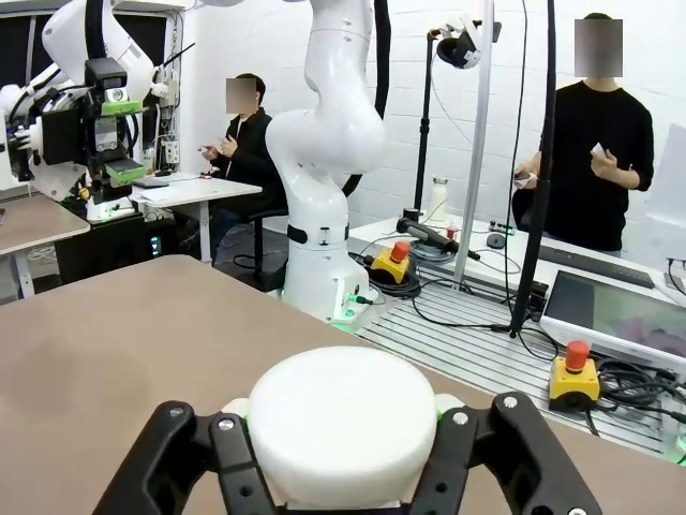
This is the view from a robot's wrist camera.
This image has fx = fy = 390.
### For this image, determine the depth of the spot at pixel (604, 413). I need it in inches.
around 19.3 inches

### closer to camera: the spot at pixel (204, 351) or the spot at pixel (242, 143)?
the spot at pixel (204, 351)

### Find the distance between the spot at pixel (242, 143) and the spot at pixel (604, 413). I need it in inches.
around 82.5 inches

